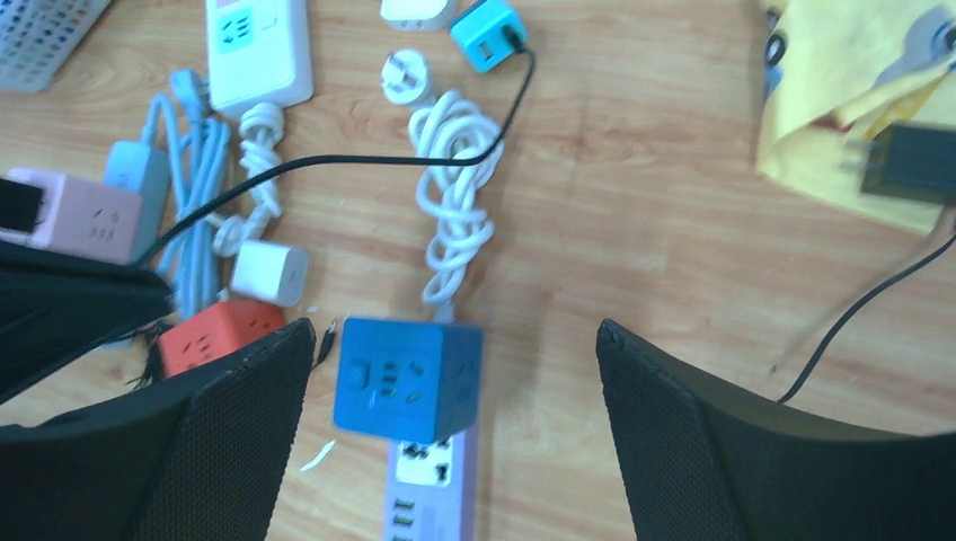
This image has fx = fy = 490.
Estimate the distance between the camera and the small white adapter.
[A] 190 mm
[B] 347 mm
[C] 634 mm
[B] 347 mm
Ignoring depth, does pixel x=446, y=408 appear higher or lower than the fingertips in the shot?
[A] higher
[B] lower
[B] lower
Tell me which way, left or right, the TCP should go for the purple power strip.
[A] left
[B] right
[A] left
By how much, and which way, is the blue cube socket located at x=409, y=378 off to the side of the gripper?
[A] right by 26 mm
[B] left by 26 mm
[B] left by 26 mm
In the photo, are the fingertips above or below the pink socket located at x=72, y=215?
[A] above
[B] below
[B] below
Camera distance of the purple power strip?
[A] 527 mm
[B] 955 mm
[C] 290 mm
[C] 290 mm
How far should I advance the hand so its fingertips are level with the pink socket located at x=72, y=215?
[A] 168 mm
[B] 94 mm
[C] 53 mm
[A] 168 mm
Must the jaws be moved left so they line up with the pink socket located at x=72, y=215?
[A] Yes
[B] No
[A] Yes
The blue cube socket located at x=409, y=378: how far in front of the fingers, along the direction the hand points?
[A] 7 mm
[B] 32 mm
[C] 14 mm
[B] 32 mm
